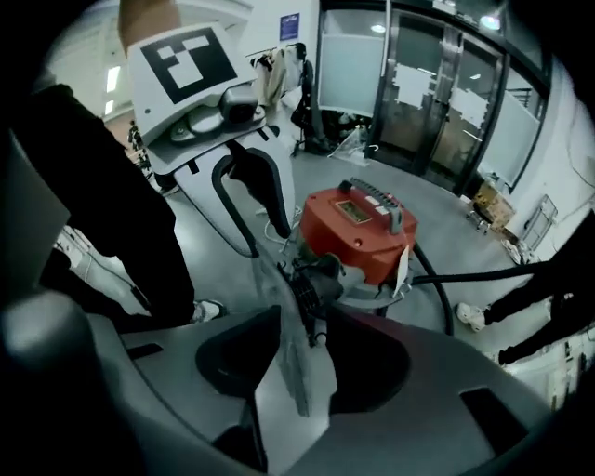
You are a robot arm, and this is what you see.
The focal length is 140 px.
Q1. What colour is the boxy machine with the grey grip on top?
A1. Red

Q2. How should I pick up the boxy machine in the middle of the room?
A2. By the grip on top

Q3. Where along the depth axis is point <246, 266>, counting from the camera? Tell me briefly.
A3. 69.2cm, roughly.

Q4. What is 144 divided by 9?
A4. 16

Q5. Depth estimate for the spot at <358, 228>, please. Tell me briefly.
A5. Its depth is about 20.9cm.

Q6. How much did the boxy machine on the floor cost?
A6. I can't tell its price from the photo.

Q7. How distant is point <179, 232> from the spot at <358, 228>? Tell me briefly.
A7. I'd say 120.2cm.

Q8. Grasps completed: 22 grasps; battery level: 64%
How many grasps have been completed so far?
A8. 22 grasps have been completed.

